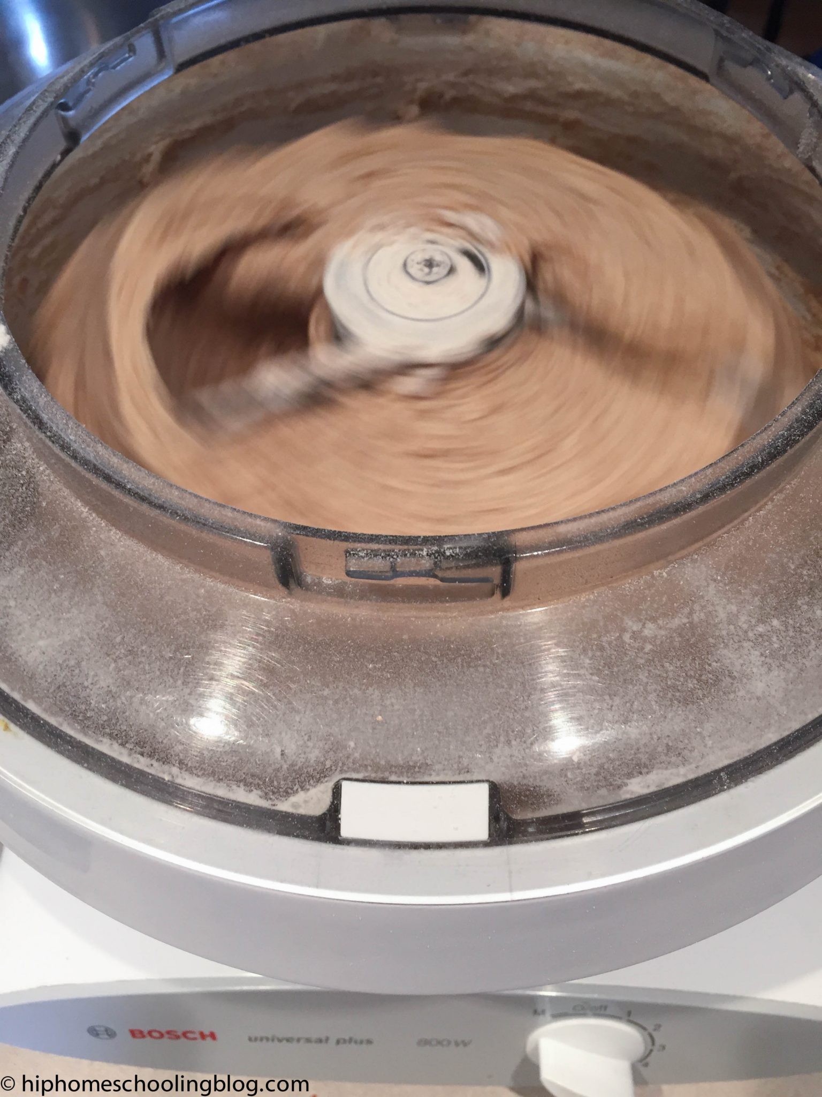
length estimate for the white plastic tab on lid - 0.041 metres
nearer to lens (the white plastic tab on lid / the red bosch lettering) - The white plastic tab on lid
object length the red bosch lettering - 0.029 metres
